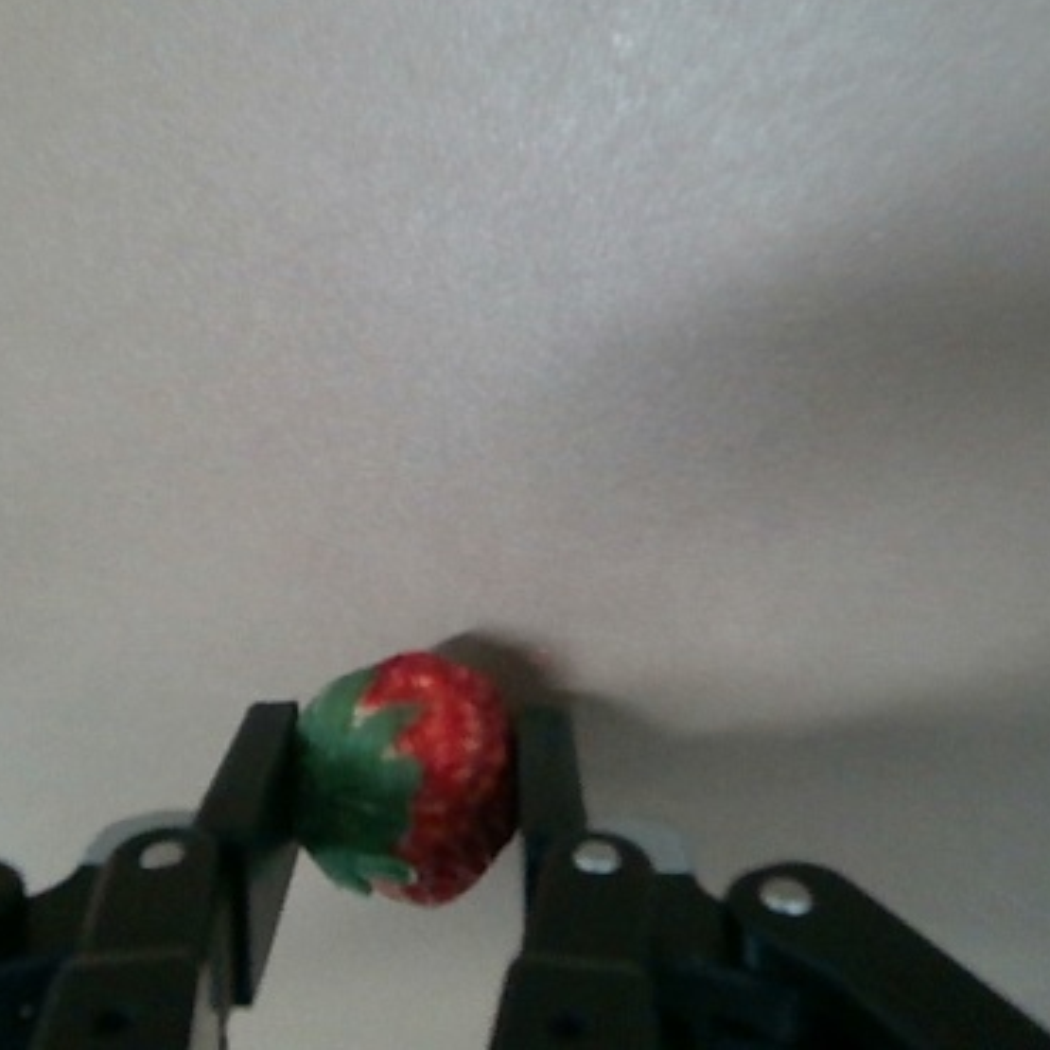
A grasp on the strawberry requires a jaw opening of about 28 millimetres.
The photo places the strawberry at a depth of 138 millimetres.
